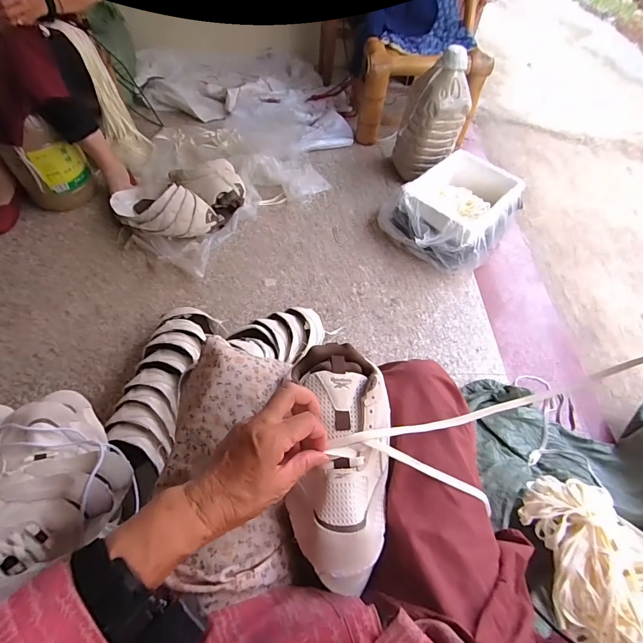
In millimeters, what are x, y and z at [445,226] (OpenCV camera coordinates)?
(351, -268, 1031)

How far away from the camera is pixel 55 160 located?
3.383ft

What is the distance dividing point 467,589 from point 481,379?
668mm

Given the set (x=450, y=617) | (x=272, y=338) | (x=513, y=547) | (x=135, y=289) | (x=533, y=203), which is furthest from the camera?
(x=533, y=203)

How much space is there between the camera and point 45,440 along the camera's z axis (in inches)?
22.20

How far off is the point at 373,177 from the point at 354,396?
119.7 cm

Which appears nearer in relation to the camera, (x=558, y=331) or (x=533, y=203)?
(x=558, y=331)

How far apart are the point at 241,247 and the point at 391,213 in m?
0.479

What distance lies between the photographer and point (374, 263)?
1.129 m

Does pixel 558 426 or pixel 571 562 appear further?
pixel 558 426

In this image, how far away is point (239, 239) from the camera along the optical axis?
3.738 ft

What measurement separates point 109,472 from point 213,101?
60.99 inches

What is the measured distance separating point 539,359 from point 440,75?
89.7 centimetres

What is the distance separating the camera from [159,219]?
1.024 m

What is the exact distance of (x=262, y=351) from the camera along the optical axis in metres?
0.765

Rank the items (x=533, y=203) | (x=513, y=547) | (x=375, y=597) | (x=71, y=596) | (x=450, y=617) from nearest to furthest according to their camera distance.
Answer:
1. (x=71, y=596)
2. (x=450, y=617)
3. (x=375, y=597)
4. (x=513, y=547)
5. (x=533, y=203)

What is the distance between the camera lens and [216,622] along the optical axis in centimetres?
29.5

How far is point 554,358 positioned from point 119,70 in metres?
1.829

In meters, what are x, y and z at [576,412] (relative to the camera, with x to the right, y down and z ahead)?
(0.634, 0.225, 0.908)

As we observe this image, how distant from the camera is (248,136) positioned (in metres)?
1.393

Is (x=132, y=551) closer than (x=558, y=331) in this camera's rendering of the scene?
Yes

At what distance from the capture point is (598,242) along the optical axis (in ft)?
4.596

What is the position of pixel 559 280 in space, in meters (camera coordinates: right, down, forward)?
(0.793, -0.138, 1.217)
